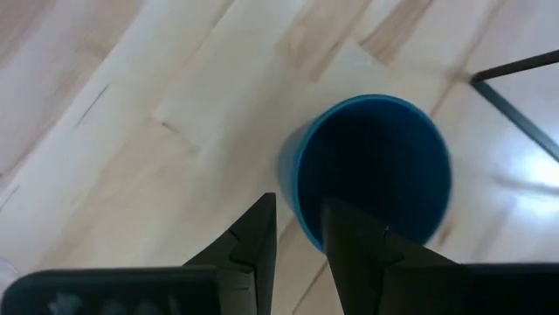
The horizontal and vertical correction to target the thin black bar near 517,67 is 17.3cm right and 4.4cm up.
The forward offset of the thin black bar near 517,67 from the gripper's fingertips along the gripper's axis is 13.2cm.
